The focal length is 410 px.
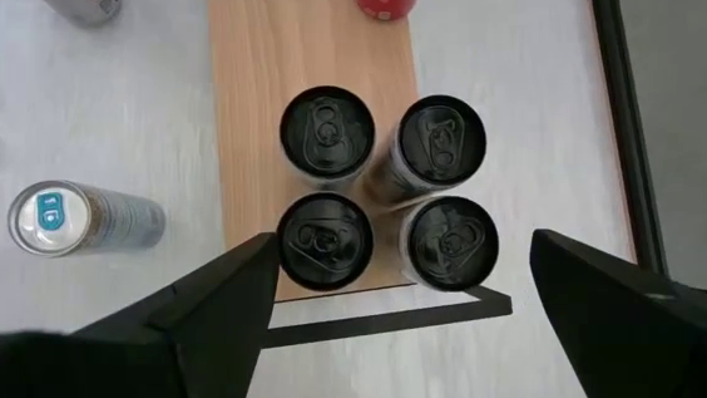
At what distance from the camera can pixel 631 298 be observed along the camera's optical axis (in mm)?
74

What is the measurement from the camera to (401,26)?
40.7 centimetres

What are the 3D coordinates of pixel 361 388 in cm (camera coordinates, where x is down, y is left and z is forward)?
(19.1, -0.9, 41.5)

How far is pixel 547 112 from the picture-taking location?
0.462 m

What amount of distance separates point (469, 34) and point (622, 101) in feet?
0.649

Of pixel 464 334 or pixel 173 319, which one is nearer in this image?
pixel 173 319

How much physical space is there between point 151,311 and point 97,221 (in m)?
0.265

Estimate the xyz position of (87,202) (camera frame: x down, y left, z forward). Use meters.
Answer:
(0.002, 0.181, 0.280)

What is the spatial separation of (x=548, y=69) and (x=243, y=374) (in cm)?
49.7

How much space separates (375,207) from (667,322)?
314 mm

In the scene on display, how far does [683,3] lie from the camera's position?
1508 mm

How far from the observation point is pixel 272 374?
0.408 meters

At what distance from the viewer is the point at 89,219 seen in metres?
0.279

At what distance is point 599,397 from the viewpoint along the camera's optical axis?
0.269 feet

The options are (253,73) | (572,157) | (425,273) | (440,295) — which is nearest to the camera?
(425,273)

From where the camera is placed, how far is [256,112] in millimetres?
385

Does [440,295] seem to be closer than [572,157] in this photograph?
Yes

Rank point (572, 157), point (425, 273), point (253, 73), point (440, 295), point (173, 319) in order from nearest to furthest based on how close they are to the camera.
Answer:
point (173, 319)
point (425, 273)
point (253, 73)
point (440, 295)
point (572, 157)

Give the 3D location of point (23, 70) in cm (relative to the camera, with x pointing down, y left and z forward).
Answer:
(-12.8, 33.1, 41.1)

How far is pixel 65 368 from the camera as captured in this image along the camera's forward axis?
4.0 centimetres

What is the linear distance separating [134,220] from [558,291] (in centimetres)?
34.1

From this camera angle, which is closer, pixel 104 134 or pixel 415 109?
pixel 415 109

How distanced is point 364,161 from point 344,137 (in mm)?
18
